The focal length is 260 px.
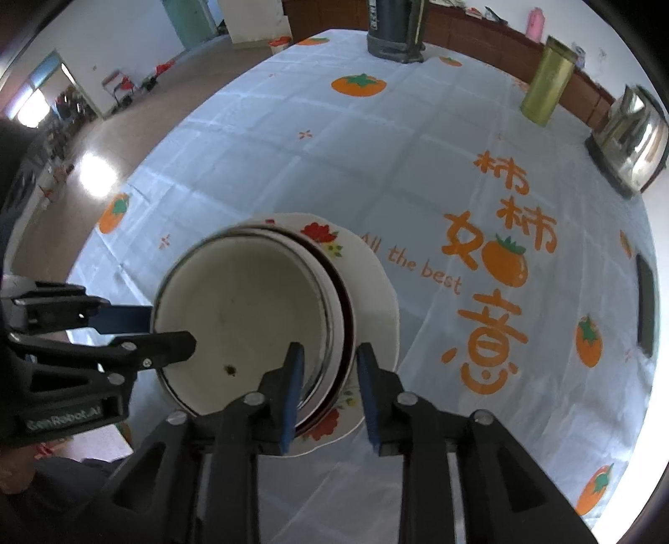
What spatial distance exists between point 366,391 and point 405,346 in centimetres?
11.5

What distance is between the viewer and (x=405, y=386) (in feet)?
0.606

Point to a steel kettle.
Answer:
(631, 134)

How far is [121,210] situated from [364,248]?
0.392m

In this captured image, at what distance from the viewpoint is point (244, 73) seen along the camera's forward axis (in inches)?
15.52

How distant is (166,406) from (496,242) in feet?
1.208

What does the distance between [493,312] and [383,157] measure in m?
0.200

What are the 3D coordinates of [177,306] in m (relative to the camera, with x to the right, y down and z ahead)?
(-0.094, 0.013, 0.141)

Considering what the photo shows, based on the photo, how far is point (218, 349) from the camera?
0.159 m

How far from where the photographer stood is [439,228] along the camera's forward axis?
8.80 inches

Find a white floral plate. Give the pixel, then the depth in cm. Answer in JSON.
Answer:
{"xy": [376, 293], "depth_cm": 17.0}

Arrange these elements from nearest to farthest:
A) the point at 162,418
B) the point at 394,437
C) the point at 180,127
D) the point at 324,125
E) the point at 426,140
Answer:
the point at 394,437
the point at 162,418
the point at 426,140
the point at 324,125
the point at 180,127

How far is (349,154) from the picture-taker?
26.5 centimetres

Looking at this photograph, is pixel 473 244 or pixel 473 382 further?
pixel 473 244

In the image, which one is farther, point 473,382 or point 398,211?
point 398,211

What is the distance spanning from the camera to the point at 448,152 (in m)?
0.254

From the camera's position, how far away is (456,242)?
217 millimetres

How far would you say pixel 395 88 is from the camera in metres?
0.309

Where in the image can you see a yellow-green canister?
(546,79)

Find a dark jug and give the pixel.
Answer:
(395, 29)

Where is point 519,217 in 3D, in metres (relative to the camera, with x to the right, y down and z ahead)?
(0.213, -0.076, 0.217)
